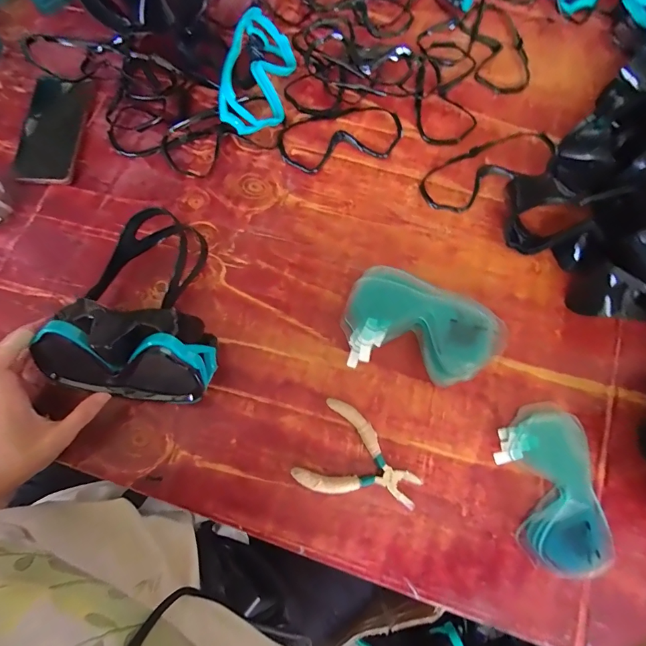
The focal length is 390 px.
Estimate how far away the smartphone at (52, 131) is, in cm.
49.7
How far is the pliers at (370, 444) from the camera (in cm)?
41.1
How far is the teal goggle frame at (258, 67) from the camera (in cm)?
50.7
